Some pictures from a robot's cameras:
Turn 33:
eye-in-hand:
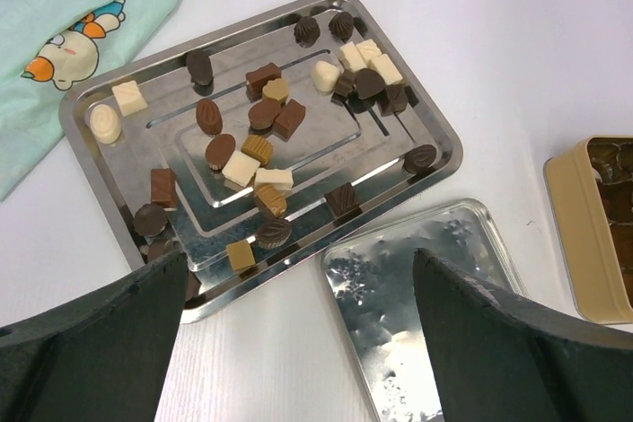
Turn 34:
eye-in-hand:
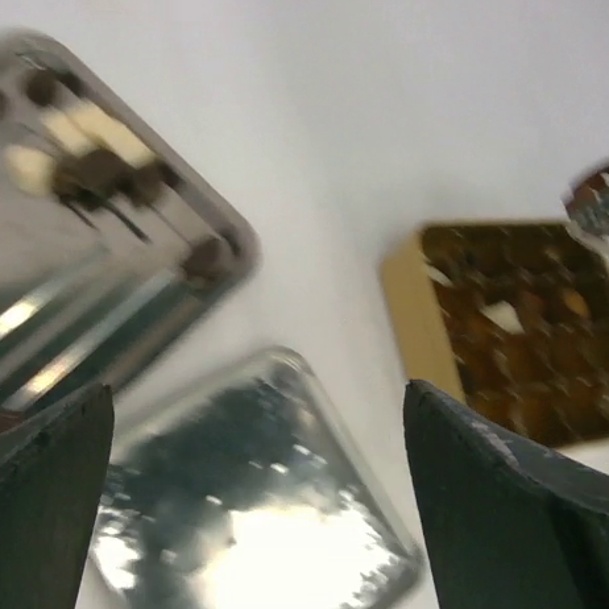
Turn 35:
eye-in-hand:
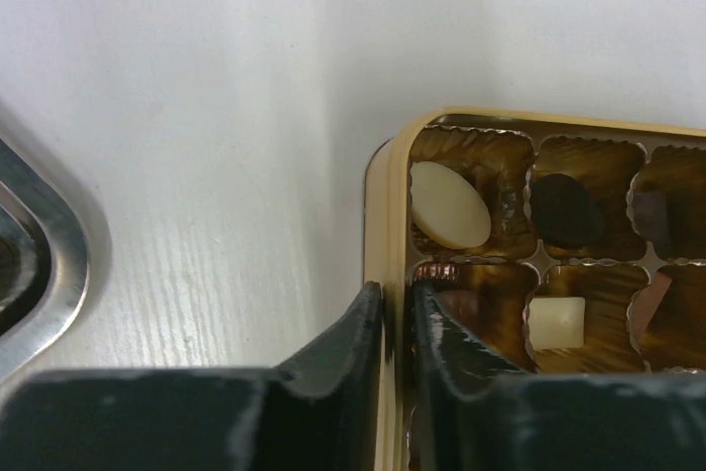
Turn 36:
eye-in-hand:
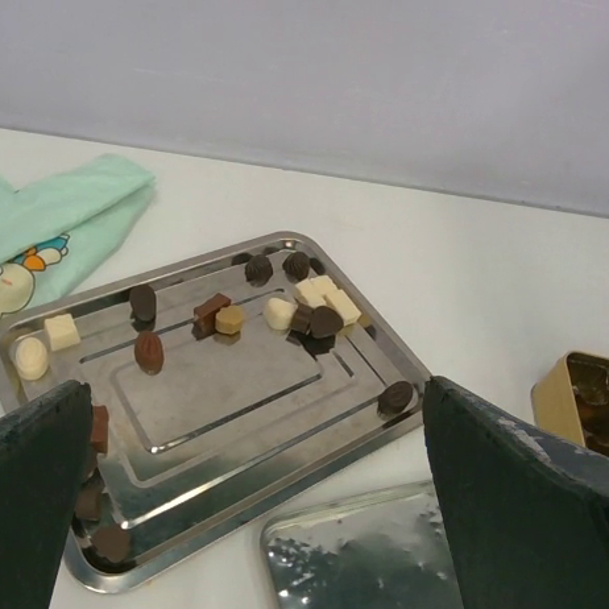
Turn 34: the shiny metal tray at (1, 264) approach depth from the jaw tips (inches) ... 7.3
